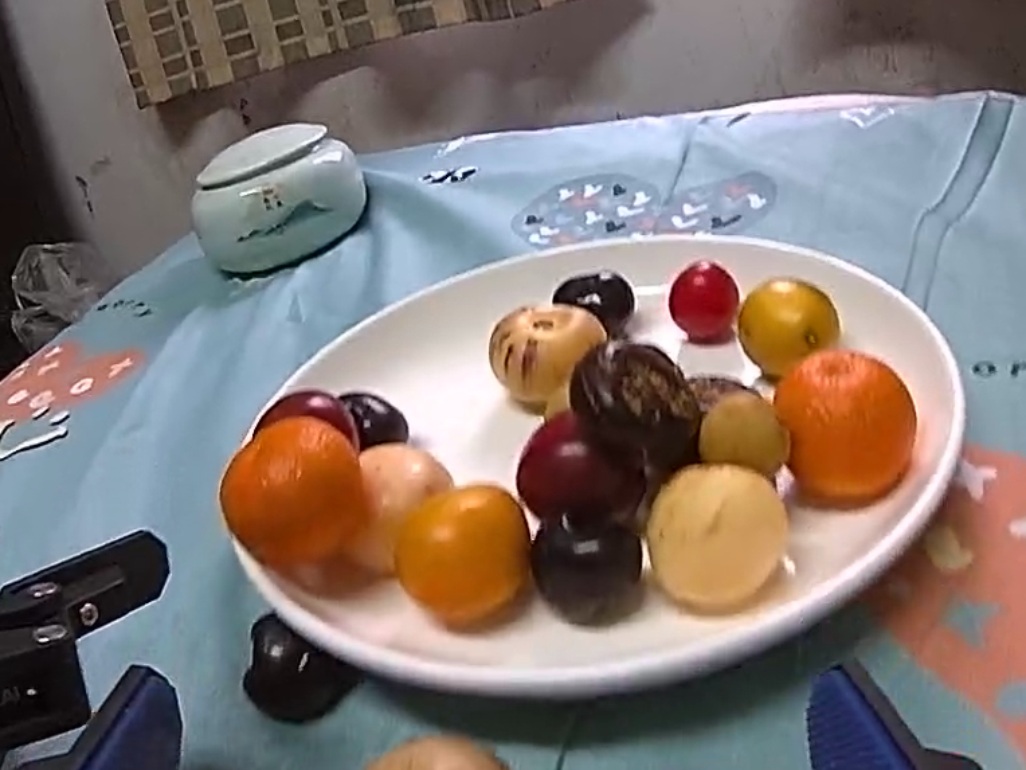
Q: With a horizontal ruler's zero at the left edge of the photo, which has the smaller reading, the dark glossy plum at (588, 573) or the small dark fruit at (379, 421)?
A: the small dark fruit
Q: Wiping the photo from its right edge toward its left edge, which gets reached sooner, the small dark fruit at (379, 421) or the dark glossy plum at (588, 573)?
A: the dark glossy plum
